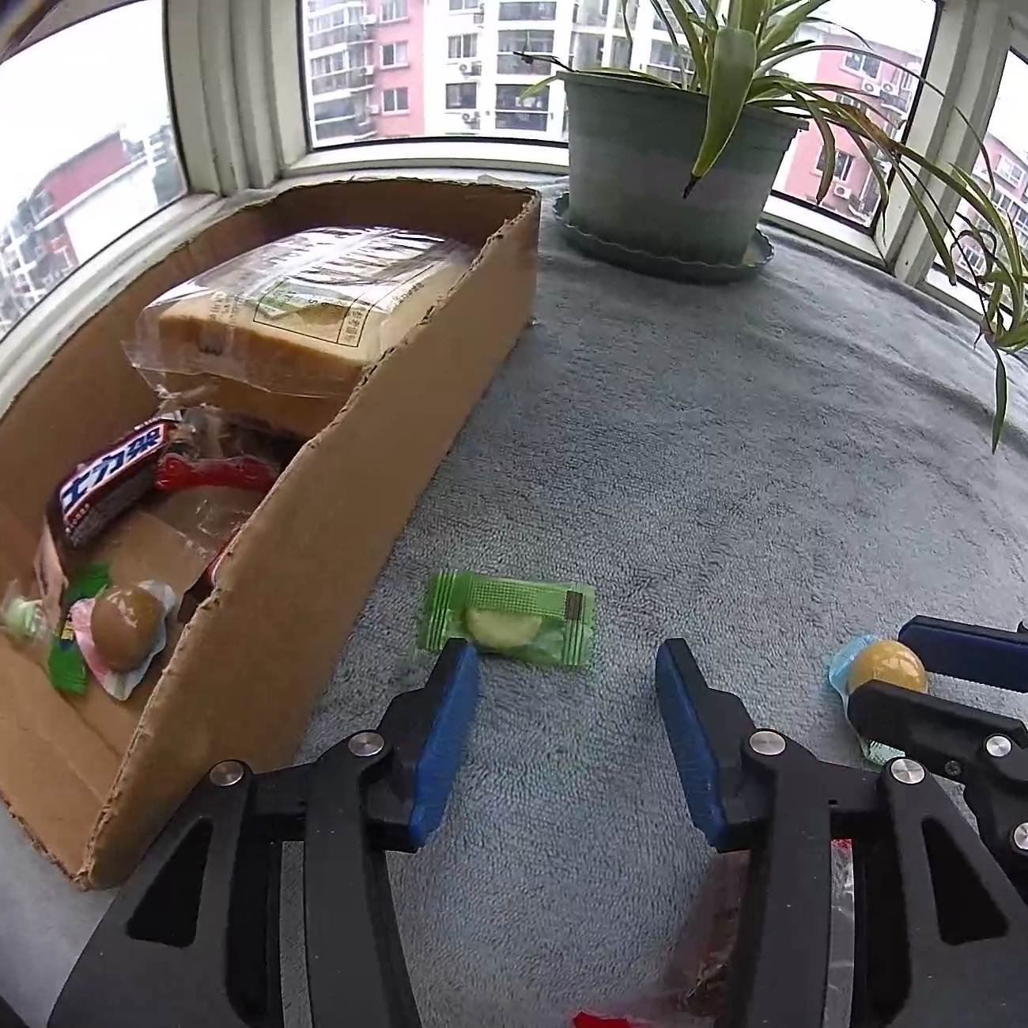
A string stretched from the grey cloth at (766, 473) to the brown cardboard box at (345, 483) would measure 14.3 centimeters.
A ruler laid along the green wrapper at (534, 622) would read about 4.6 centimeters.
